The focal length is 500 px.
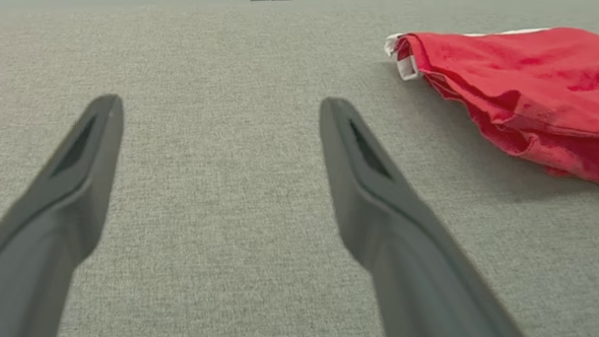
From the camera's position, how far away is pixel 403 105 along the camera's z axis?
368 millimetres

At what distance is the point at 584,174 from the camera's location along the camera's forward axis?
0.304 metres

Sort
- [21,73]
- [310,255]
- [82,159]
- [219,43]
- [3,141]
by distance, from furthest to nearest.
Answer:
[219,43] → [21,73] → [3,141] → [310,255] → [82,159]

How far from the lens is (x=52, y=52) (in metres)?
0.394

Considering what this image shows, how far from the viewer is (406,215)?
0.085 m

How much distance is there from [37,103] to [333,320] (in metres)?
0.248

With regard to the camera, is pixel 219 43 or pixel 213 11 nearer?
pixel 219 43

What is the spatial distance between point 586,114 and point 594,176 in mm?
37

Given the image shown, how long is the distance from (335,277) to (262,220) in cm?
4.7

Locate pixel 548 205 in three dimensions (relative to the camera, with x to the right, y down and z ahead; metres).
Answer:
(0.138, 0.019, 0.312)

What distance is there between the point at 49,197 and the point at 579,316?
10.40 inches

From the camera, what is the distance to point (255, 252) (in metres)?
0.263

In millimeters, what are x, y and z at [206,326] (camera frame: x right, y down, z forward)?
(-43, 71, 234)

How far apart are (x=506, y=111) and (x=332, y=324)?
14.8 centimetres

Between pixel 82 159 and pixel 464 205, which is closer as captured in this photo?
pixel 82 159

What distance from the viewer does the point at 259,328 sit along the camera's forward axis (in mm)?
238

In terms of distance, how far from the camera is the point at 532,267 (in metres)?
0.281

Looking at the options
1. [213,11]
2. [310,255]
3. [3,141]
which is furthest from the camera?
[213,11]

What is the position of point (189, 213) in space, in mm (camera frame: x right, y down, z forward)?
(-60, 25, 273)

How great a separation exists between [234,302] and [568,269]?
16.9cm

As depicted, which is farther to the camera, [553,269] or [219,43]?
[219,43]

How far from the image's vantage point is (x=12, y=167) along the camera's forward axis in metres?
0.281

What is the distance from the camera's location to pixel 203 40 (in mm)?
429
